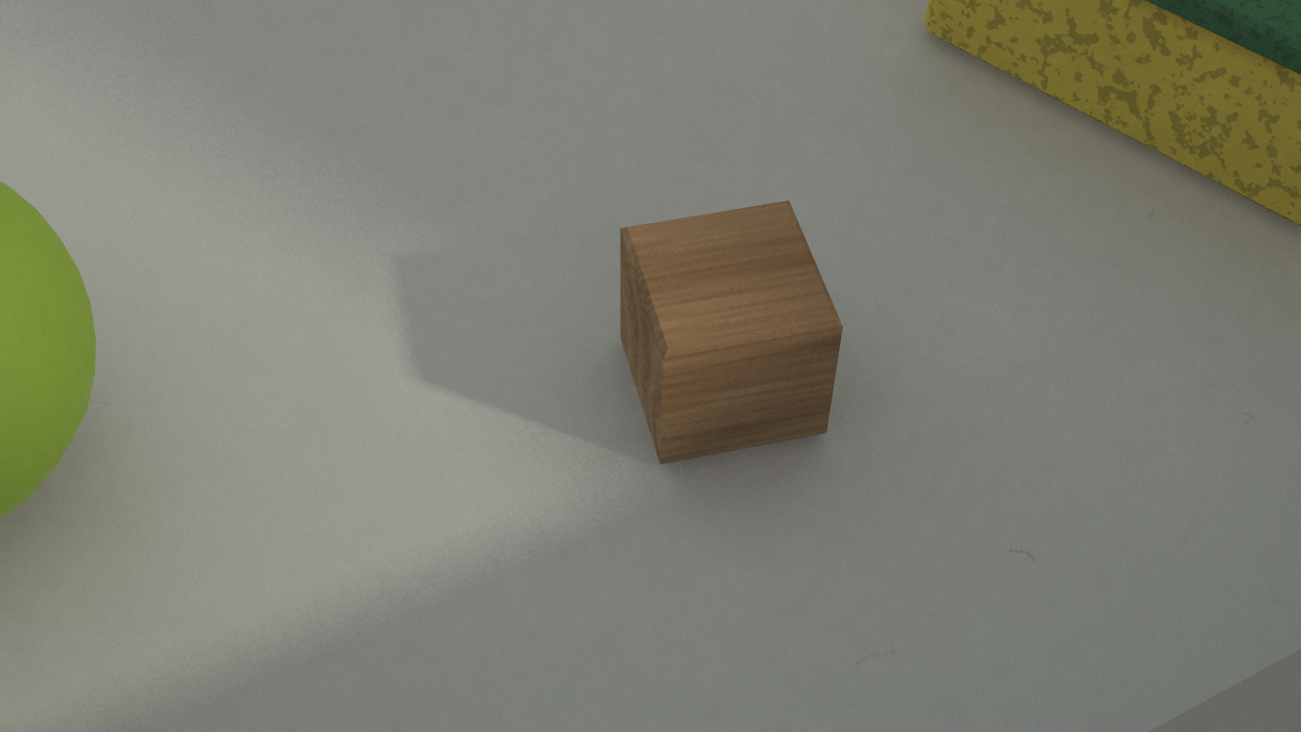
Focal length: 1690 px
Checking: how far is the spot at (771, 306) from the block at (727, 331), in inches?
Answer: 0.3 inches.
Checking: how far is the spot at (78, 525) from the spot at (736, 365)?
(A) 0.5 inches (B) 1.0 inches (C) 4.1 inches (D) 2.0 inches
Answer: (C)
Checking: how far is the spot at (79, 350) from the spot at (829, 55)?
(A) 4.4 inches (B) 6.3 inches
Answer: (B)
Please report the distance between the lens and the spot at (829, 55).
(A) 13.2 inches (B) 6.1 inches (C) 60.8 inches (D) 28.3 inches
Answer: (A)
